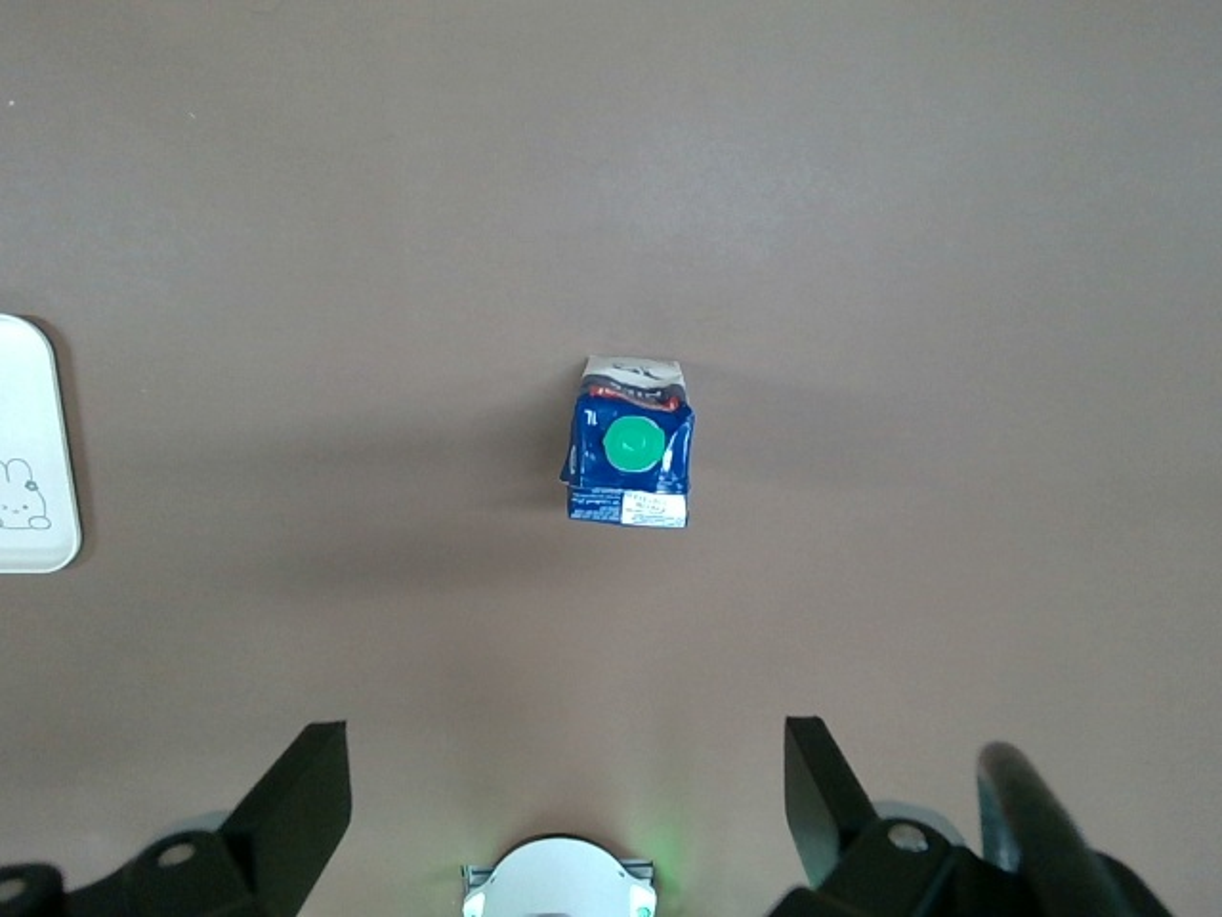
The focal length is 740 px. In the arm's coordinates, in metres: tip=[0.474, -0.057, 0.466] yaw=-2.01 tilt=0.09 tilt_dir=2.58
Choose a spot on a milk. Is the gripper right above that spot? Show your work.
Milk: at (631, 470)
Where the gripper would land: (597, 468)
Offset right in the image ~ 0.020 m
Offset up in the image ~ 0.000 m
Image right, in the arm's axes = (cos(yaw), sin(yaw)) = (cos(-2.01), sin(-2.01)) = (-0.425, -0.905)
Image up, in the arm's axes = (-sin(yaw), cos(yaw)) = (0.905, -0.425)
Move = offset right * image right + offset up * image up = 0.020 * (-0.425, -0.905) + 0.000 * (0.905, -0.425) = (-0.009, -0.018) m
New position = tip + move = (0.474, -0.057) + (-0.009, -0.018) = (0.465, -0.075) m
Distance to move = sqrt((-0.009)**2 + (-0.018)**2) = 0.02012 m
Lined up (within 0.02 m)? 0.02012 >= 0.02, so no
